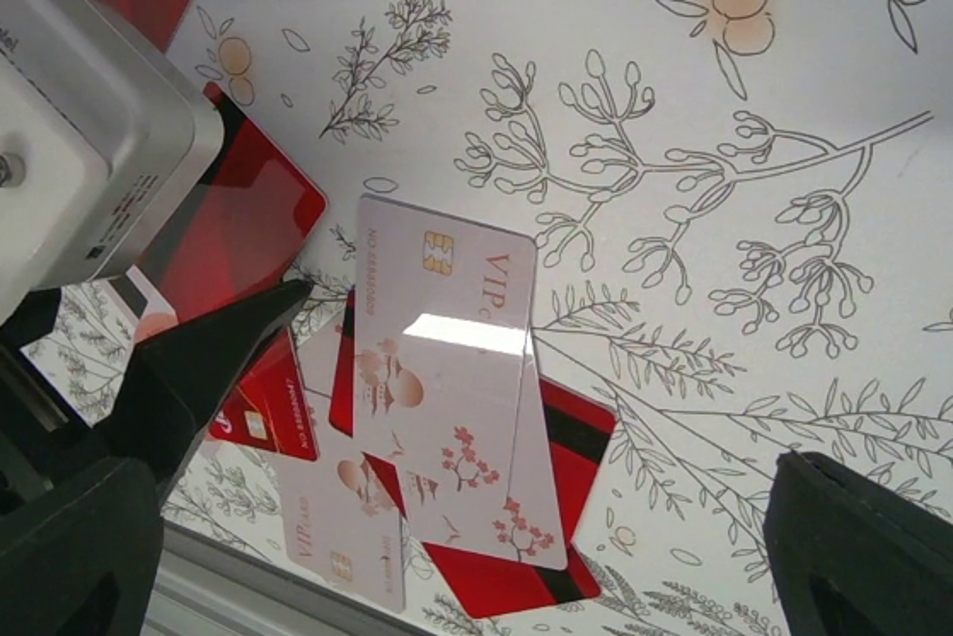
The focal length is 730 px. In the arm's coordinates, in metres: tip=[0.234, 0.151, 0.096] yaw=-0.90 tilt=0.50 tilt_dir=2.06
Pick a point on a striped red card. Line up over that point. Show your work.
Striped red card: pixel (577, 476)
Going straight down, the gripper lands at: (660, 259)
Offset right in the picture: about -0.018 m
Offset up in the picture: about -0.068 m
Picture right, in the arm's axes = (cos(yaw), sin(yaw)) = (cos(-0.90), sin(-0.90)) = (0.622, -0.783)
Picture up, in the arm's axes = (-sin(yaw), cos(yaw)) = (0.783, 0.622)
Move = offset right * picture right + offset up * picture up = -0.018 * (0.622, -0.783) + (-0.068) * (0.783, 0.622) = (-0.064, -0.028) m
New position = tip + move = (0.234, 0.151) + (-0.064, -0.028) = (0.170, 0.123) m
Distance to move = sqrt((-0.064)^2 + (-0.028)^2) = 0.070 m
Already lined up (within 0.02 m)? 0.070 >= 0.02, so no
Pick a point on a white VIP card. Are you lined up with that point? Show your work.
White VIP card: pixel (454, 365)
Going straight down, the gripper lands at: (660, 259)
Offset right in the picture: about -0.055 m
Offset up in the picture: about -0.042 m
Picture right, in the arm's axes = (cos(yaw), sin(yaw)) = (cos(-0.90), sin(-0.90)) = (0.622, -0.783)
Picture up, in the arm's axes = (-sin(yaw), cos(yaw)) = (0.783, 0.622)
Move = offset right * picture right + offset up * picture up = -0.055 * (0.622, -0.783) + (-0.042) * (0.783, 0.622) = (-0.067, 0.017) m
New position = tip + move = (0.234, 0.151) + (-0.067, 0.017) = (0.167, 0.168) m
Distance to move = sqrt((-0.067)^2 + 0.017^2) = 0.069 m
Lined up (within 0.02 m)? 0.069 >= 0.02, so no
